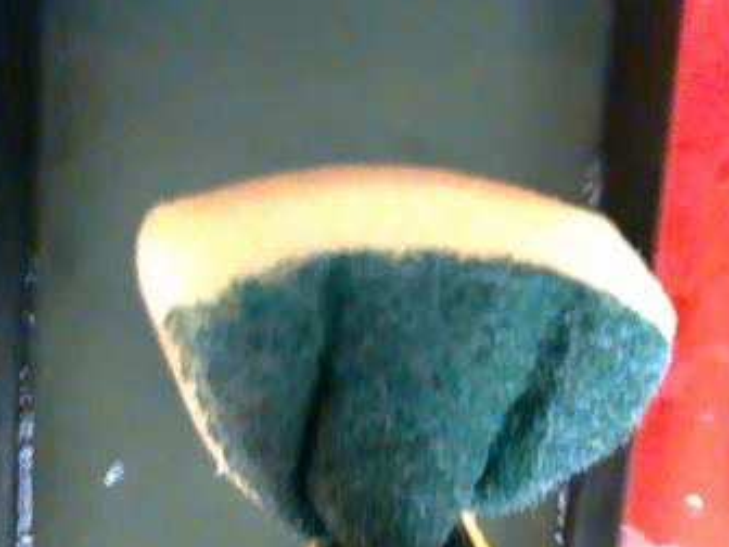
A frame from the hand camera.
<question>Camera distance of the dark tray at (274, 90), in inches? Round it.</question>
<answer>9 inches</answer>
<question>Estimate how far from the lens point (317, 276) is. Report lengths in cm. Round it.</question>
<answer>7 centimetres</answer>
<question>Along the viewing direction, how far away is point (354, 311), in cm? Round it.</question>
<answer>7 centimetres</answer>
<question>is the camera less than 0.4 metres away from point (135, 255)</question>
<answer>yes</answer>
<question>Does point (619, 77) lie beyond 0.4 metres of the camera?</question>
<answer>no</answer>
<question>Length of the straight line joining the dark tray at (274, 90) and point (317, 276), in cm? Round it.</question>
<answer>16 centimetres</answer>
